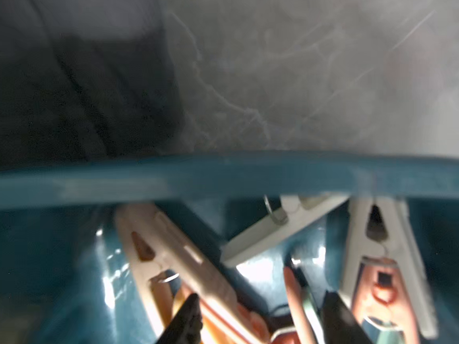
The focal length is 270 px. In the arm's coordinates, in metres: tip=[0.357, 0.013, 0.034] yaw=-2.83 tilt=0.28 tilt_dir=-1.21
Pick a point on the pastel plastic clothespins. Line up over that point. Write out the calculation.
Pastel plastic clothespins: pixel (188, 263)
Where the gripper would land: (258, 273)
Gap right in the picture: about -0.027 m
Gap up in the picture: about 0.012 m
Picture right, in the arm's axes = (cos(yaw), sin(yaw)) = (cos(-2.83), sin(-2.83)) = (-0.952, -0.307)
Picture up, in the arm's axes = (-sin(yaw), cos(yaw)) = (0.307, -0.952)
Move = gap right * picture right + gap up * picture up = -0.027 * (-0.952, -0.307) + 0.012 * (0.307, -0.952) = (0.029, -0.003) m
Target = tip + move = (0.357, 0.013) + (0.029, -0.003) = (0.386, 0.010) m
Distance to move = sqrt(0.029^2 + (-0.003)^2) = 0.029 m
Lined up before moving (within 0.02 m)? 0.029 >= 0.02, so no
